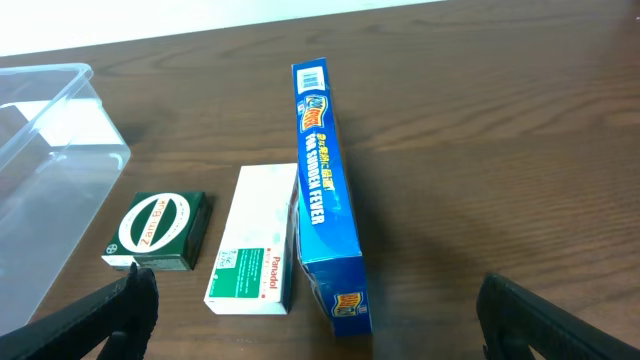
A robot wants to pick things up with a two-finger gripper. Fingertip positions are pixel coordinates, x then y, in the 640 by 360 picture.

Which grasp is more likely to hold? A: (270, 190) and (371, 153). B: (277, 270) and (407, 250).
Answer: A

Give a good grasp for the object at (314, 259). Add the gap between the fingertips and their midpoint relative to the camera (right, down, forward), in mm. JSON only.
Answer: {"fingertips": [[286, 167], [358, 155]], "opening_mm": 46, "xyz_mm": [3, -11, 204]}

